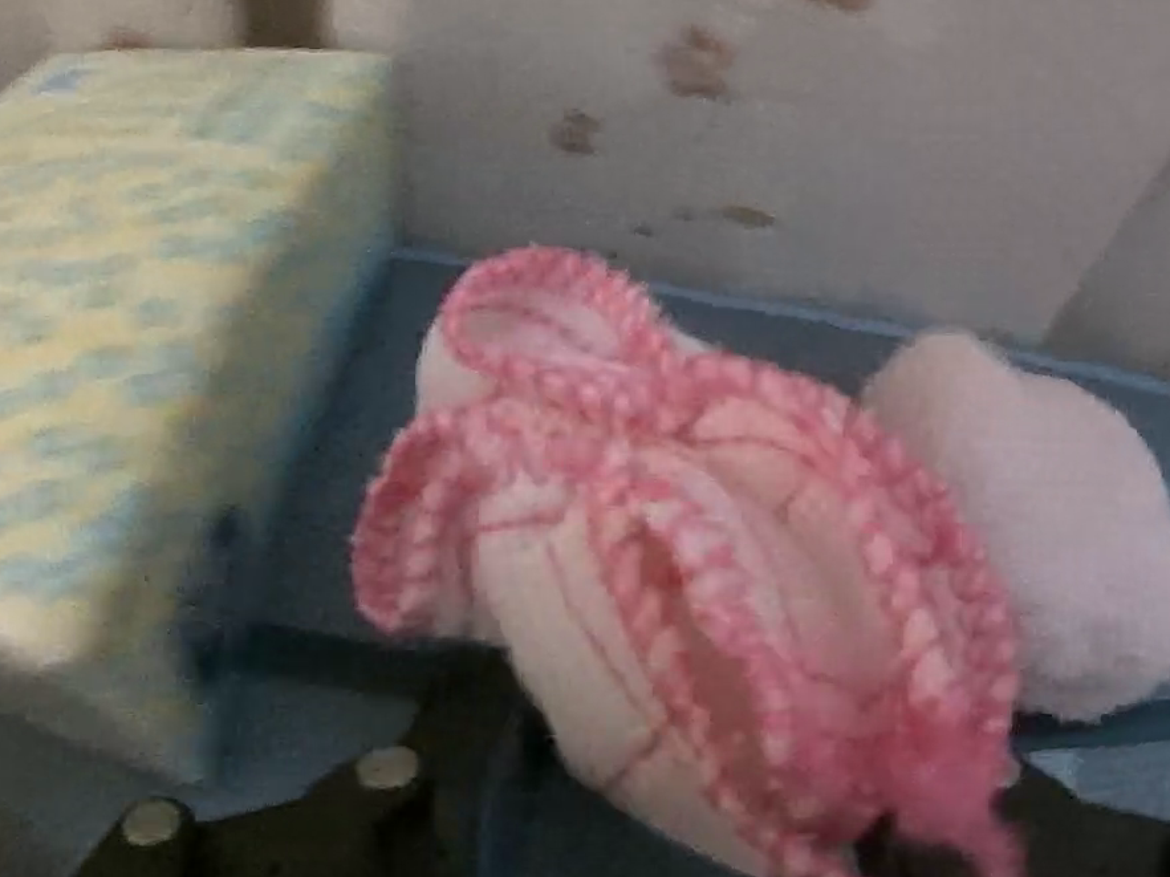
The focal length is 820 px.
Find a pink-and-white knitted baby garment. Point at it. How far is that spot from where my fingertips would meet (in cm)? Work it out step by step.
Where the fingertips would meet: pixel (687, 623), depth ≈ 13.1 cm
Pink-and-white knitted baby garment: pixel (752, 620), depth ≈ 7.1 cm
Forward = object depth - fingertip depth = 7.1 - 13.1 = -6.0 cm
Right of the fingertips ≈ 0.6 cm
Down from the fingertips ≈ -1.6 cm
Straight-line distance = sqrt(forward^2 + right^2 + down^2) = sqrt((-6.0)^2 + 0.6^2 + (-1.6)^2) = 6.2 cm
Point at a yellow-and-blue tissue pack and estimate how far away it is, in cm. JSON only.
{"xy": [16, 441], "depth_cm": 7.0}
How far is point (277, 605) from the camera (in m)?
0.12
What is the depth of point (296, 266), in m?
0.12
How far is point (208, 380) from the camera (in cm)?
9.4
